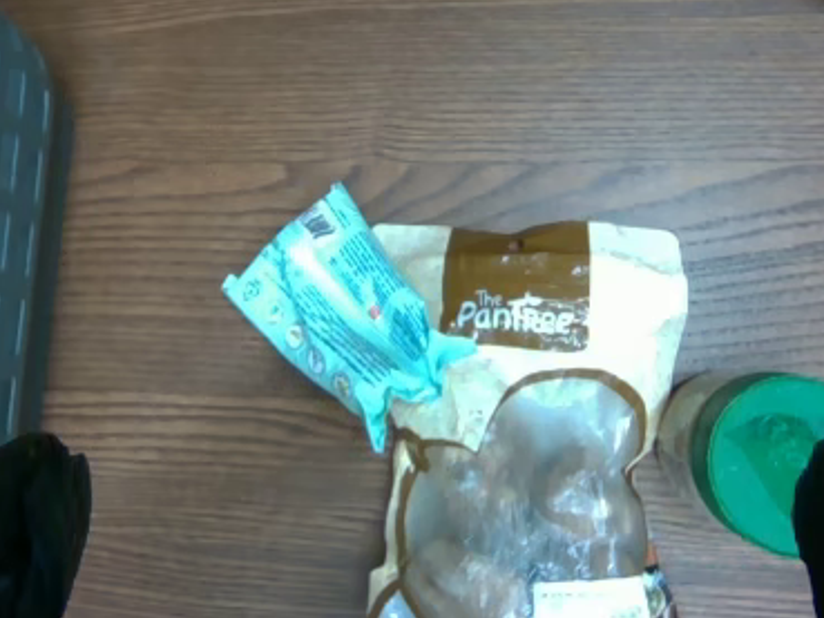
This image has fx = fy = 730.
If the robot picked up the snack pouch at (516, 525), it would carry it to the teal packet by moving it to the left in the frame.
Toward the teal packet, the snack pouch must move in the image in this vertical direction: up.
